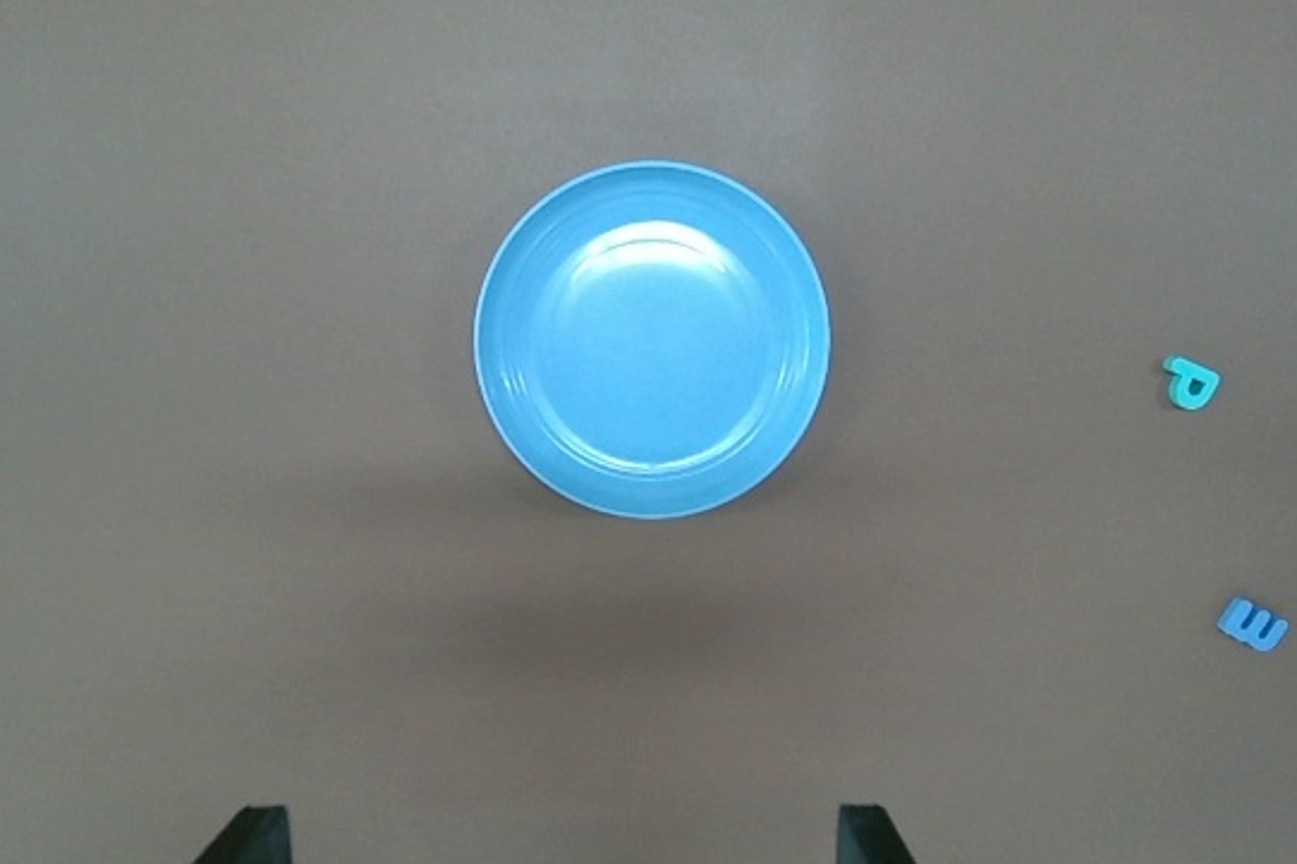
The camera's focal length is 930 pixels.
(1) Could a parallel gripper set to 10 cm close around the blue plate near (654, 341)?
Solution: No
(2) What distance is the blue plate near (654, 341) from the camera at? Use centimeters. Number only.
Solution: 53.2
